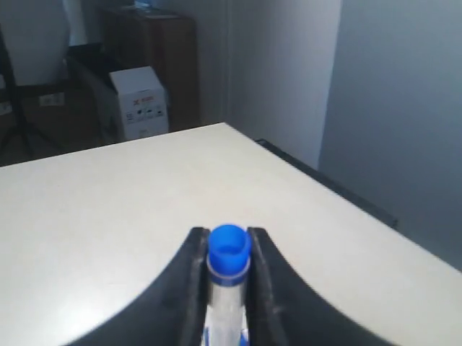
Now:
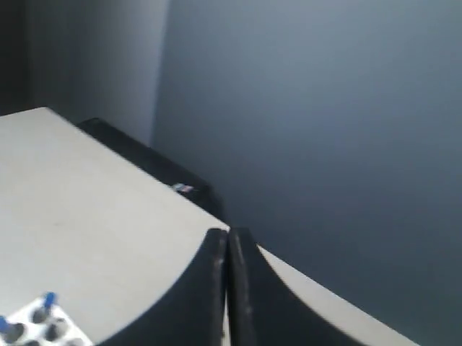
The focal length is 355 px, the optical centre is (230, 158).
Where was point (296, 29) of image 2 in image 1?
out of view
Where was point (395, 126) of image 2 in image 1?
out of view
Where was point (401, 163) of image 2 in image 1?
out of view
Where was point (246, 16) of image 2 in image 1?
[451, 16]
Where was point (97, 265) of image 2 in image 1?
hidden
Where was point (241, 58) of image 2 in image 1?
[440, 65]
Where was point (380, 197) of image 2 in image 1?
out of view
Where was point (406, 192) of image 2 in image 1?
out of view
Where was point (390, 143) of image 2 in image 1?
out of view
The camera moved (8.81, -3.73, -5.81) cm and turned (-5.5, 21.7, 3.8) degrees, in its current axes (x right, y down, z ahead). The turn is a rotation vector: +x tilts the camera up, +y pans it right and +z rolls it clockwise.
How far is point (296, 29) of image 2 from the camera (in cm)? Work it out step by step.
Match in image 1: out of view, so can't triangulate
Depth ≈ 74.9 cm
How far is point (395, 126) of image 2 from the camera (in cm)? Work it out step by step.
Match in image 1: out of view, so can't triangulate
Depth ≈ 68.2 cm
